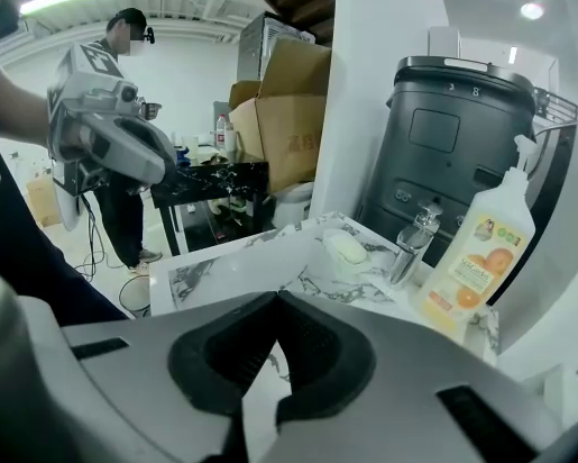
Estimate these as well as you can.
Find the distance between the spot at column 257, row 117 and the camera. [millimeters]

About 636 mm from the camera.

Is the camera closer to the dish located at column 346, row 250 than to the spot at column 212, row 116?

yes

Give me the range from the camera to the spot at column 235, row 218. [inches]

Somewhere near 46.8 in.

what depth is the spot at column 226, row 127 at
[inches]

It's about 36.7 in away.

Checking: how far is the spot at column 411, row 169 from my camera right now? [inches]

19.7 in from the camera.

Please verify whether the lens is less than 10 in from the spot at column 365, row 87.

no

